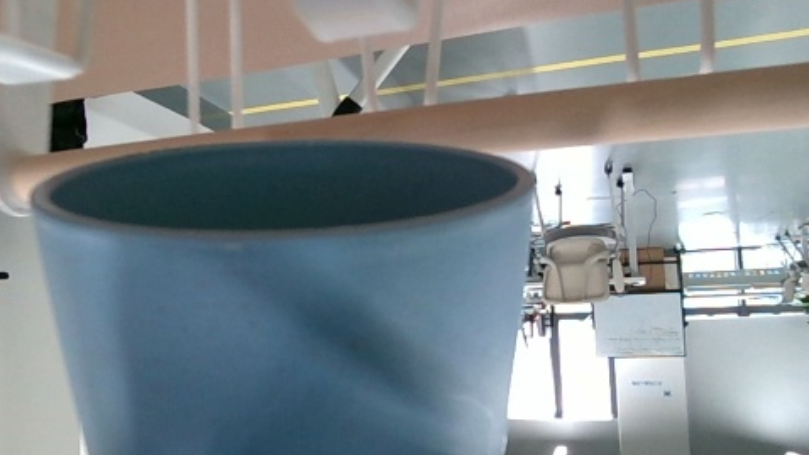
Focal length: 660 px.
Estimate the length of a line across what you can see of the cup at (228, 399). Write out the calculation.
Physical size ≈ 6.9 cm
Edge pixels: (77, 399), (506, 399)
Apparent size = 506 − 77 = 429 px
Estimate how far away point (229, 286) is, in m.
0.083
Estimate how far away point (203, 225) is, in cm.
13.8
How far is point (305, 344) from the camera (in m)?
0.087
